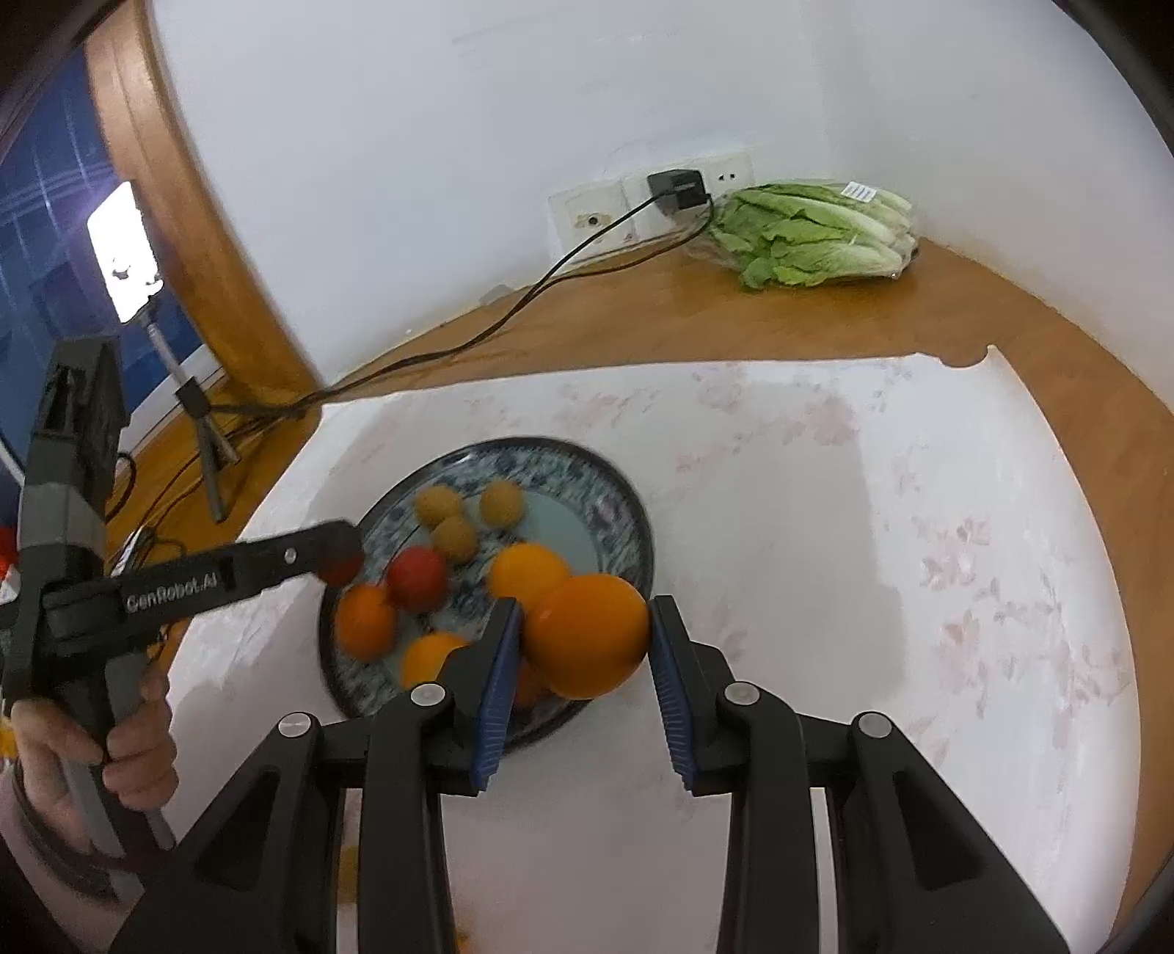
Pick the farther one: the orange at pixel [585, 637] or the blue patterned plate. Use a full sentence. Ranking the orange at pixel [585, 637] and the blue patterned plate by depth, the farther comes out as the blue patterned plate.
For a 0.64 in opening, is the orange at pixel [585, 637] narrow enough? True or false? False
